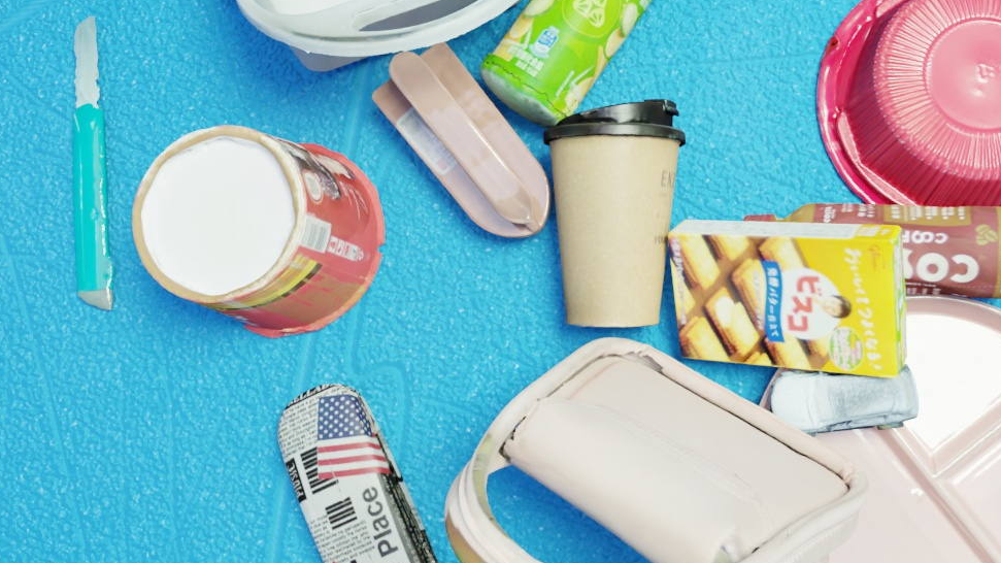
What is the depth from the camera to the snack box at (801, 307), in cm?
58.0
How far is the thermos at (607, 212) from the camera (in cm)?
61.2
